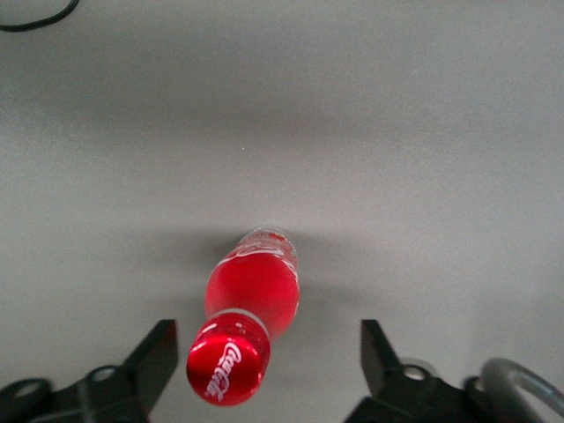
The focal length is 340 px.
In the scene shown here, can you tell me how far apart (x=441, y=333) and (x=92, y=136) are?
34.8 cm

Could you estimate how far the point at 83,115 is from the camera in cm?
28.6

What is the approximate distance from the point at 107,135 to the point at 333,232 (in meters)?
0.210

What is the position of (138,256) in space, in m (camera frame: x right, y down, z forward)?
(-0.128, 0.039, 0.294)

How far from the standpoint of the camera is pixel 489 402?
84 mm

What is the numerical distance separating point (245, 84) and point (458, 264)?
0.787 ft

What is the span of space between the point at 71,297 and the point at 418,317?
306 mm

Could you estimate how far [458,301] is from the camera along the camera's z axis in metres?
0.296

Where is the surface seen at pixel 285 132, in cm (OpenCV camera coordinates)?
(0.0, -6.7, 28.7)

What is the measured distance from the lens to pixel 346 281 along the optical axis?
0.968ft

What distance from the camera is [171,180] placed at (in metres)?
0.290

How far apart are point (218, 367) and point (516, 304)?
29.2cm

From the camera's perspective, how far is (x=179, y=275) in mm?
295

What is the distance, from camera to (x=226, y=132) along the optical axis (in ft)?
0.942

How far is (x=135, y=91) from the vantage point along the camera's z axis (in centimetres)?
28.5

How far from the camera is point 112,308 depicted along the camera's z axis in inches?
11.72

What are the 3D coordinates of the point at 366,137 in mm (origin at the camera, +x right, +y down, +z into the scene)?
(68, -63, 287)

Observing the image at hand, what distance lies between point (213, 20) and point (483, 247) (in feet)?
0.984
